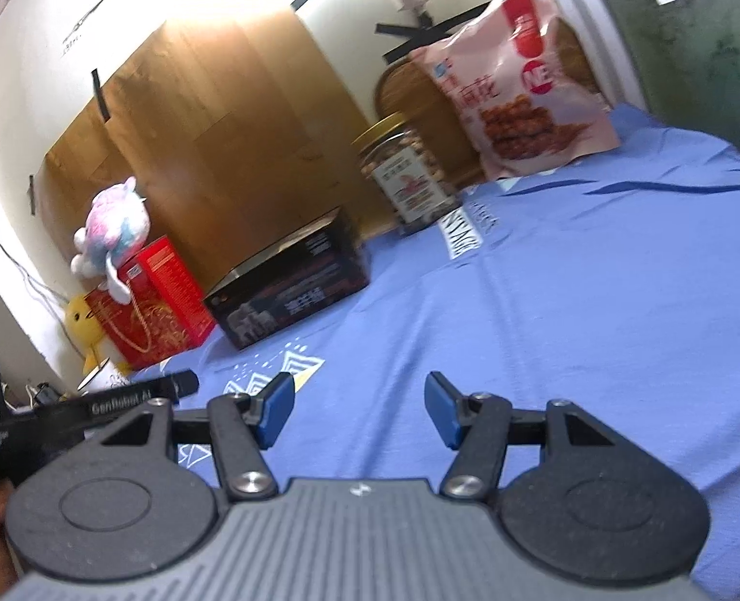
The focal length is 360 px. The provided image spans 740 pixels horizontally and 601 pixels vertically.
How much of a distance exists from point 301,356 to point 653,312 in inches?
10.96

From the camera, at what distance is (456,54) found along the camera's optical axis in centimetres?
35.3

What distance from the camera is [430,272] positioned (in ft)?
1.076

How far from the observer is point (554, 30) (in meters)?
0.261

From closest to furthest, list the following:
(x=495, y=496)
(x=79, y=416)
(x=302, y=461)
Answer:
(x=495, y=496) < (x=79, y=416) < (x=302, y=461)

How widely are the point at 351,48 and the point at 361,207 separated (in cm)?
24.4

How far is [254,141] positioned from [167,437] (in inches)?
20.18

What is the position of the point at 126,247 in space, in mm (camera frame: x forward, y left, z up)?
(491, 403, 88)

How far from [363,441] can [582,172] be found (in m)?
0.332

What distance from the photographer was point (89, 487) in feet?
0.139

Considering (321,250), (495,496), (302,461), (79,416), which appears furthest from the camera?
(321,250)

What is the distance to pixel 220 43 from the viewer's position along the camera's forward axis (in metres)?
0.405

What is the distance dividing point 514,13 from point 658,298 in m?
0.337

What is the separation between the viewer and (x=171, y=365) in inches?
20.36

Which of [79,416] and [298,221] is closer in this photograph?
[79,416]

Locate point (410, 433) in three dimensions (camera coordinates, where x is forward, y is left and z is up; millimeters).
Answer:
(179, -22, -70)

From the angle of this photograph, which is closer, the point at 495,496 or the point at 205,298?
the point at 495,496

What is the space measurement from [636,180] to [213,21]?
0.591m

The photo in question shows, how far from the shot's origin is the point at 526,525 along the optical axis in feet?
0.143

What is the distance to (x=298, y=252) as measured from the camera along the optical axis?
350 millimetres

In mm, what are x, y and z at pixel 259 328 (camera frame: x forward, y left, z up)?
(386, 122, -32)

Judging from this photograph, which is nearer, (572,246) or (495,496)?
(495,496)

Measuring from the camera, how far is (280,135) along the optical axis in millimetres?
476
